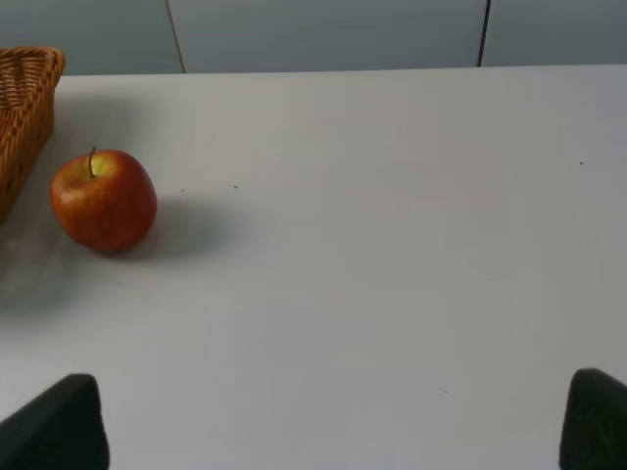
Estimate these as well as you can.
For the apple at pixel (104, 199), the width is 0.078 m.
